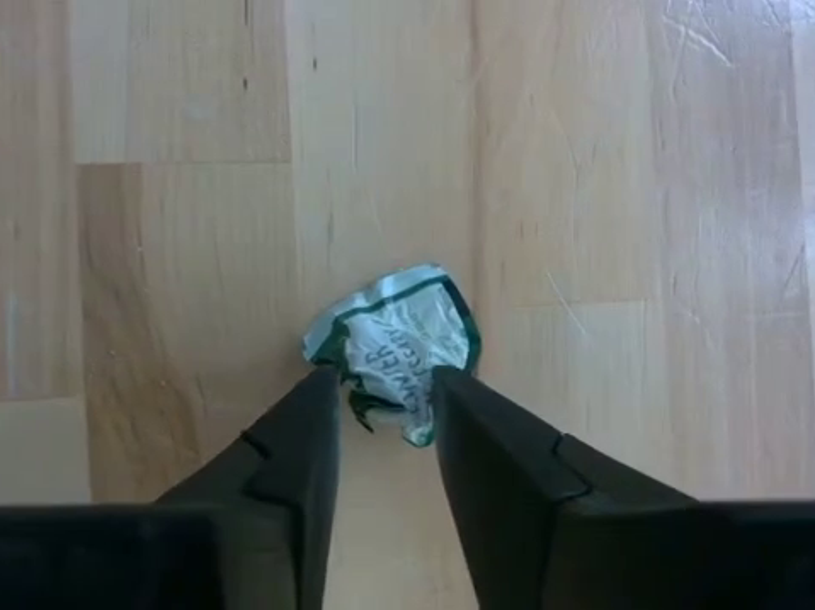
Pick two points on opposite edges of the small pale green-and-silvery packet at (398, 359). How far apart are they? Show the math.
Real size: about 3.2 cm
Edge pixels: (349, 401), (466, 304)
Size in the image = sqrt((466 - 349)^2 + (401 - 304)^2) = 152 px
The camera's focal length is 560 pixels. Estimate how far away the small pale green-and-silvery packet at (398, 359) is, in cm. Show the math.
Distance from the camera = focal length * real size / size in the image = 560 * 3.2 / 152 = 11.8 cm
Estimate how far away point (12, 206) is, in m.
0.108
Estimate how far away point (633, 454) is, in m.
0.131
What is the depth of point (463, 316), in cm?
11.8
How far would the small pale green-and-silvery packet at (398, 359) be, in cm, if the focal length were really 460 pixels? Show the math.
Distance from the camera = focal length * real size / size in the image = 460 * 3.2 / 152 = 9.7 cm
